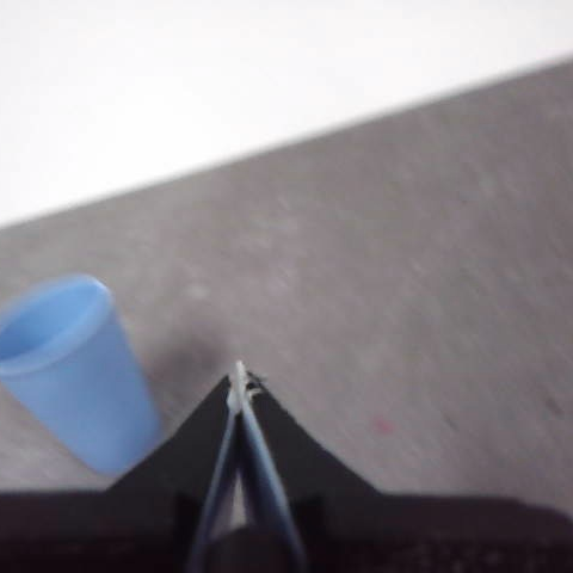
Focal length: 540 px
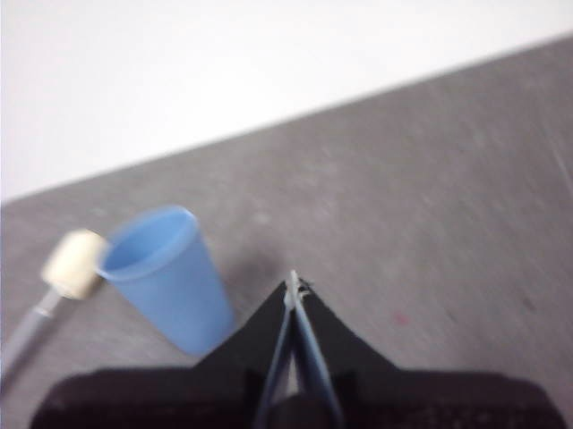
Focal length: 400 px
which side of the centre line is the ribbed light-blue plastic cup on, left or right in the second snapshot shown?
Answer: left
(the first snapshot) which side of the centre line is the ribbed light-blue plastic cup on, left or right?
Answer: left
